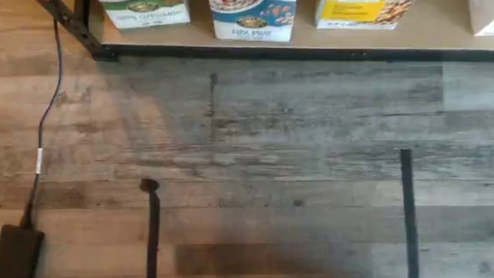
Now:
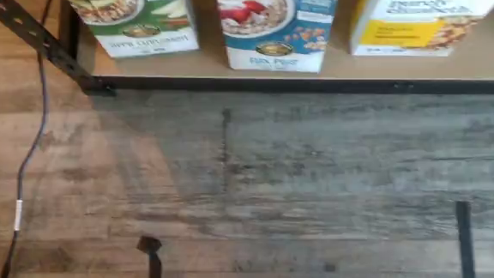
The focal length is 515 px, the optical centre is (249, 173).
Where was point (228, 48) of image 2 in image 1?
[215, 21]
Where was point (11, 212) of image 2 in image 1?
[32, 159]
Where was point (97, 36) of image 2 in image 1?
[107, 11]
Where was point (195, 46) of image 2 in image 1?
[187, 20]
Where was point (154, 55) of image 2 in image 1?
[153, 26]
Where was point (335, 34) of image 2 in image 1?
[303, 11]
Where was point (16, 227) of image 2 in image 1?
[38, 171]
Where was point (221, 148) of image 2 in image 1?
[209, 106]
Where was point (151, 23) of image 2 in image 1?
[152, 0]
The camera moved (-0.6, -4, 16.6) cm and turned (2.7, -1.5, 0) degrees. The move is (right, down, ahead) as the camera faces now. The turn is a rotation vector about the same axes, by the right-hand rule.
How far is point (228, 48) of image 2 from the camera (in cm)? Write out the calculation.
In image 1: (215, 21)
Lens distortion: small
Without the rotation = (215, 21) rotated by (-2.7, 1.5, 0) degrees = (229, 47)
Disparity in x = 229 − 228 = 1 px, too small to triangulate
Estimated depth ≈ 65.8 cm
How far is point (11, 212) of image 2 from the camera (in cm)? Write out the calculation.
In image 1: (32, 159)
Lens distortion: small
Without the rotation = (32, 159) rotated by (-2.7, 1.5, 0) degrees = (48, 183)
Disparity in x = 48 − 11 = 37 px
Pixels from centre = 48 − 249 = -201 px
Depth = (focal length × move right − pixels from centre × move ahead) ÷ disparity = (515 × (-0.6) − (-201) × 16.6) ÷ 37 = (-309 − (-3336.6)) ÷ 37 = 3027.6 ÷ 37 = 81.8 cm
